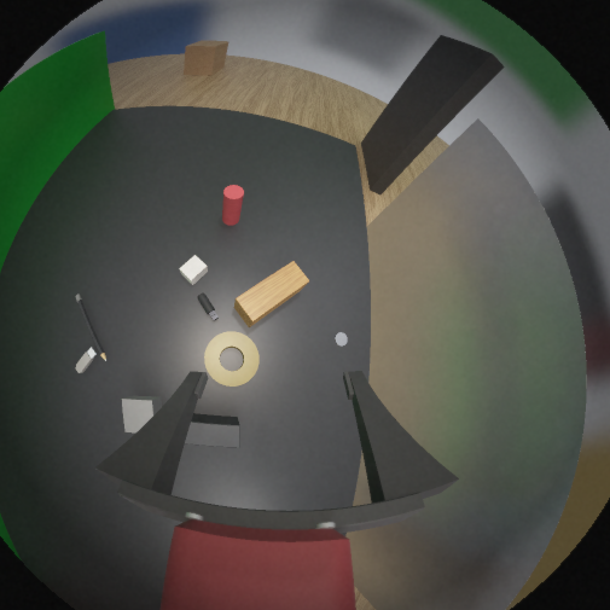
[request] How far into the scene is the block at [269, 294], counting from the camera? Roughly is fine. Say it as you would aloud.
[reply] Twenty-nine centimetres
[request] What's the range from the camera to the coin at [341, 338]? Roughly is fine. Say it as you would aloud.
[reply] Thirty-five centimetres
[request] Compute the norm of the vector from the coin at [341, 338] to the cylinder at [232, 204]. Roughly is fine. Say it as you would aloud.
[reply] Twenty-six centimetres
[request] What's the distance to the box at [214, 430] from the camera position? Roughly is fine. Say it as you would aloud.
[reply] Twenty-one centimetres
[request] Tell me the distance between the camera and pixel [354, 464]. Roughly is fine. Say it as you would aloud.
[reply] Thirty centimetres
[request] What's the distance from my viewpoint to pixel [88, 213]? Roughly is fine. Say it as you would aloud.
[reply] Twenty-six centimetres
[request] camera to the cylinder at [232, 204] distance pls
Roughly is fine. Say it as you would aloud.
[reply] Thirty centimetres
[request] depth of the plug at [207, 306]
Roughly is fine. Say it as you would aloud.
[reply] Twenty-nine centimetres
